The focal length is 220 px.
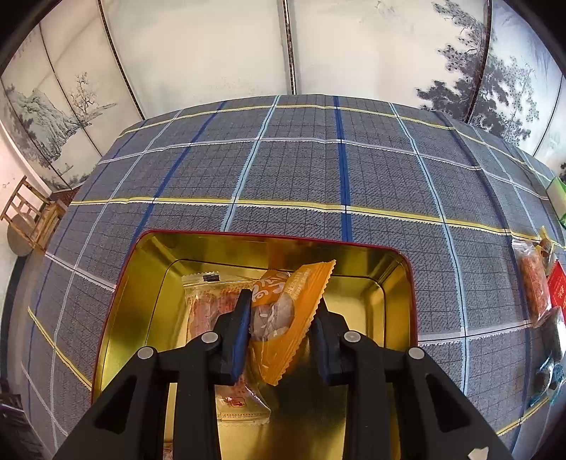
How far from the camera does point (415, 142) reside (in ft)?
0.788

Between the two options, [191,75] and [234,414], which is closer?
[234,414]

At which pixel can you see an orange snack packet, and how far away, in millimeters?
(287,318), 90 millimeters

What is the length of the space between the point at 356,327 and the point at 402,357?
0.073 metres

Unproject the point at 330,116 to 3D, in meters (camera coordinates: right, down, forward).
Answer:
(0.073, -0.186, 0.282)

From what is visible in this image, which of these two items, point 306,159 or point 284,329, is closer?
point 284,329

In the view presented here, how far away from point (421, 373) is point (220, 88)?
64.4 cm

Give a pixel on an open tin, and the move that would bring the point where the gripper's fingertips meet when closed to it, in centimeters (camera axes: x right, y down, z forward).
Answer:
(149,248), offset (-9.5, -2.9, 0.5)

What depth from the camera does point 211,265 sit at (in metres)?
0.156

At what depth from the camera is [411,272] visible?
99 millimetres

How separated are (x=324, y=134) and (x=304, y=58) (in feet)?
1.031

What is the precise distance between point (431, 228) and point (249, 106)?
336mm

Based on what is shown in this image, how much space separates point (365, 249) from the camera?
4.34 inches

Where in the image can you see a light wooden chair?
(32, 216)

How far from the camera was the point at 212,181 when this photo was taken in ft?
0.739

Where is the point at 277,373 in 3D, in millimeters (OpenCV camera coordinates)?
(-2, 54, 77)

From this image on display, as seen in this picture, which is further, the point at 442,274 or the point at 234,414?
the point at 442,274

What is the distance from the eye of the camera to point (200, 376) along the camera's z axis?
5.4cm

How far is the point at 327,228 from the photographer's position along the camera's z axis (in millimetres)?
179

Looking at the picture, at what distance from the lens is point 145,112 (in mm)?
518
